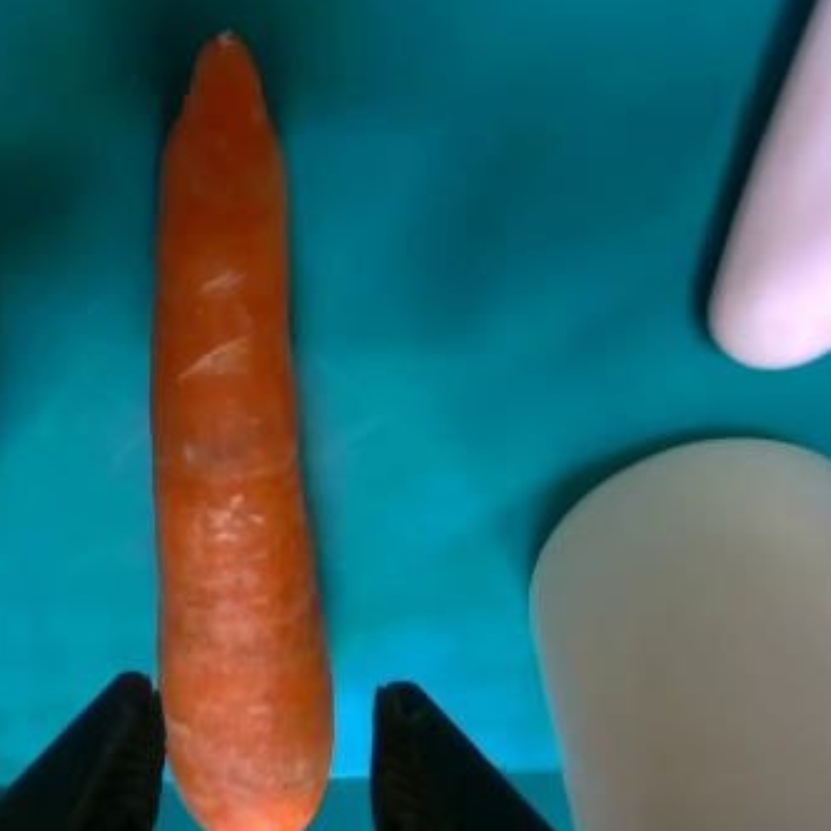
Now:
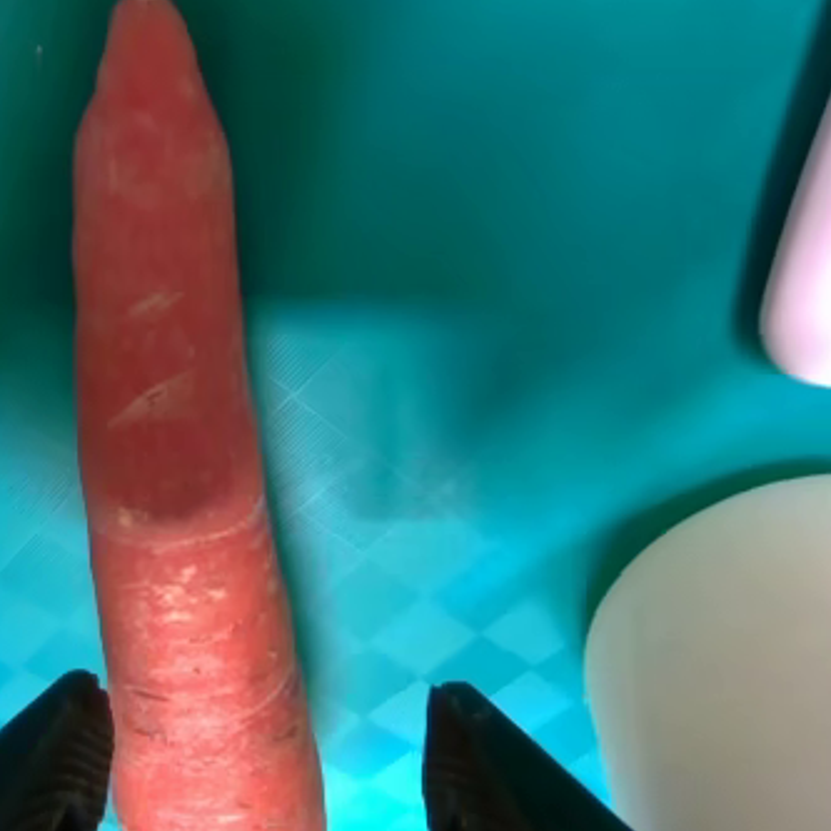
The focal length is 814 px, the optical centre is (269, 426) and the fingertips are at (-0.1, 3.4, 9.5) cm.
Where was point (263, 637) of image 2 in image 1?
[292, 560]
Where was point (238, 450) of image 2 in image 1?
[280, 402]
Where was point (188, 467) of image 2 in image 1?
[241, 414]
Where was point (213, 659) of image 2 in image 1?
[252, 574]
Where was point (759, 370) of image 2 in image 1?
[704, 346]
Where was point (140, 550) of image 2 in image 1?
[199, 480]
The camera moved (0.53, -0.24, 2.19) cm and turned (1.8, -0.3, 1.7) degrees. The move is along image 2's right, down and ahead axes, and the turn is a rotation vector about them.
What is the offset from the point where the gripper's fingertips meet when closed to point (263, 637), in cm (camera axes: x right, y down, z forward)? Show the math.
Match in image 1: (292, 560)
Lens distortion: small
Without the rotation = (292, 560) rotated by (-1.8, 0.3, -1.7) degrees = (301, 586)
Parallax in y = 586 - 637 = -51 px
Pixels from centre = 586 - 426 = 160 px
Depth = (focal length * move down - pixels from centre * move ahead) / parallax = (814 * (-0.24) - 160 * 2.19) / (-51) = (-195.36 - 350.4) / (-51) = -545.76 / (-51) = 10.7 cm
Right of the camera = (x - centre x) * depth / focal length = (263 - 269) * 10.7 / 814 = -0.1 cm
Down from the camera = (y - centre y) * depth / focal length = (637 - 426) * 10.7 / 814 = 2.8 cm
Offset = (right, down, depth) - fingertips = (-0.1, 2.8, 10.7) - (-0.1, 3.4, 9.5) = (0.0, -0.6, 1.2) cm
Between the fingers? maybe
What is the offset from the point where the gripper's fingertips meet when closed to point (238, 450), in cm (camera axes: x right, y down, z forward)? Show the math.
Match in image 1: (280, 402)
Lens distortion: small
Without the rotation = (280, 402) rotated by (-1.8, 0.3, -1.7) degrees = (284, 427)
Parallax in x = 284 - 238 = 46 px
Pixels from centre = 284 - 269 = 15 px
Depth = (focal length * move right - pixels from centre * move ahead) / parallax = (814 * 0.53 - 15 * 2.19) / 46 = (431.42 - 32.85) / 46 = 398.57 / 46 = 8.7 cm
Right of the camera = (x - centre x) * depth / focal length = (238 - 269) * 8.7 / 814 = -0.3 cm
Down from the camera = (y - centre y) * depth / focal length = (450 - 426) * 8.7 / 814 = 0.3 cm
Offset = (right, down, depth) - fingertips = (-0.3, 0.3, 8.7) - (-0.1, 3.4, 9.5) = (-0.2, -3.1, -0.8) cm
Between the fingers? no
